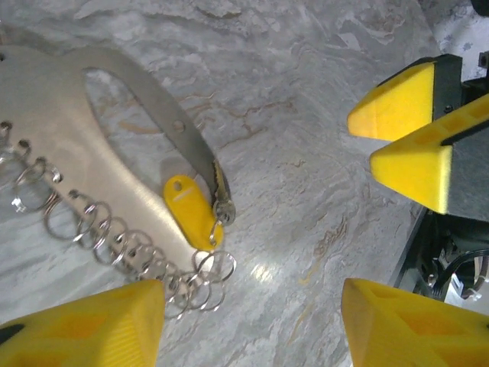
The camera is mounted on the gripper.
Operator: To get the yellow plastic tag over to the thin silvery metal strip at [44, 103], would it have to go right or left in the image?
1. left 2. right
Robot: 1
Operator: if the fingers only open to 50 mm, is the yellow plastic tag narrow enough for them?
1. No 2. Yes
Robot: 2
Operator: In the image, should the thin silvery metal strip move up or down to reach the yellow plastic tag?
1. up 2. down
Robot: 2
